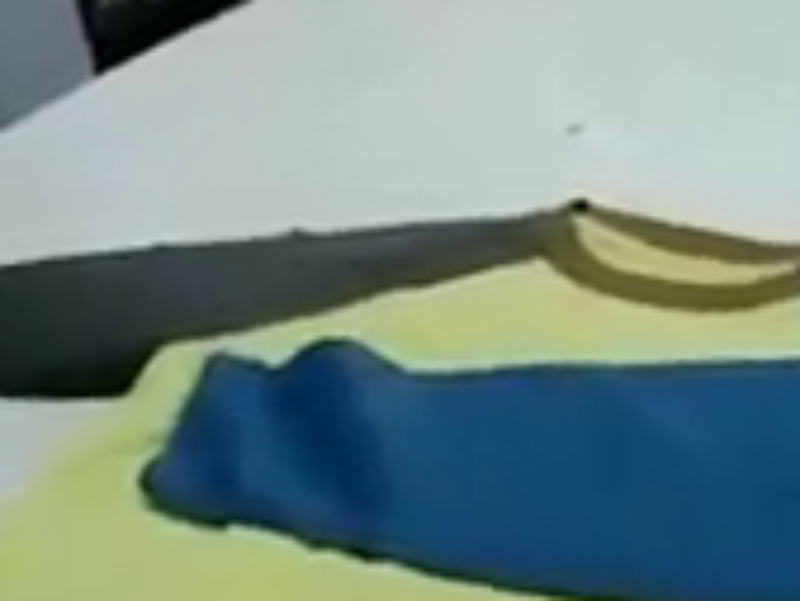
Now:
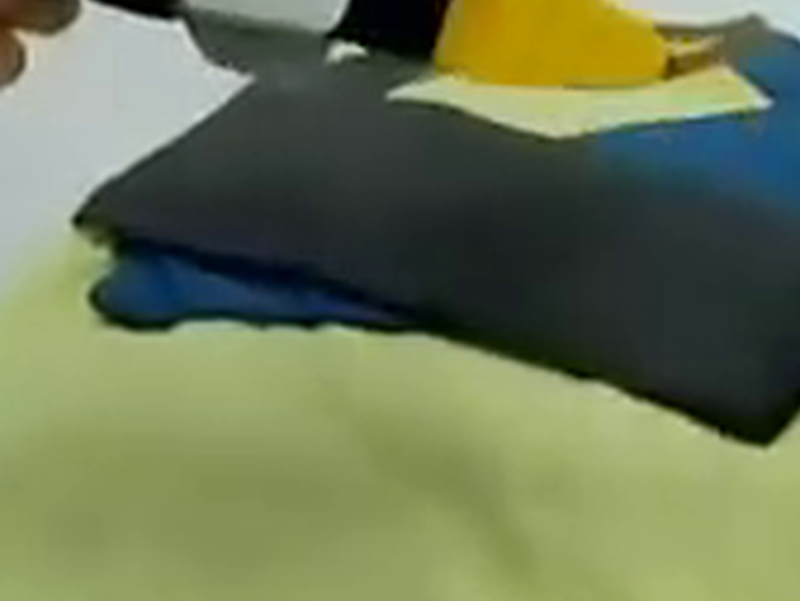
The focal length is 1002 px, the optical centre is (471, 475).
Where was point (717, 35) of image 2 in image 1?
[795, 259]
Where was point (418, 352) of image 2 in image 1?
[468, 594]
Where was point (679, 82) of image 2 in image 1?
[755, 314]
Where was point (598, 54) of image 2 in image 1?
moved
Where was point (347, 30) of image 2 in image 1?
moved
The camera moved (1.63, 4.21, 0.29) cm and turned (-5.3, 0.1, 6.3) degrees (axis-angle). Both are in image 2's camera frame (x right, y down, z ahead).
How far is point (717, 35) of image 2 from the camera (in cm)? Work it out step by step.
Match in image 1: (795, 259)
Lens distortion: too large to triangulate
Depth by eye ≈ 39.8 cm
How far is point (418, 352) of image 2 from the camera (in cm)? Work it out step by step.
Match in image 1: (468, 594)
Lens distortion: small
Without the rotation = (468, 594) rotated by (5.3, -0.1, -6.3) degrees = (474, 501)
Parallax in y = 501 − 352 = 149 px
Pixels from centre = 501 − 475 = 26 px
Depth = (focal length × move down − pixels from centre × move ahead) / parallax = (1002 × 4.21 − 26 × 0.29) / 149 = (4218.42 − 7.54) / 149 = 4210.88 / 149 = 28.3 cm
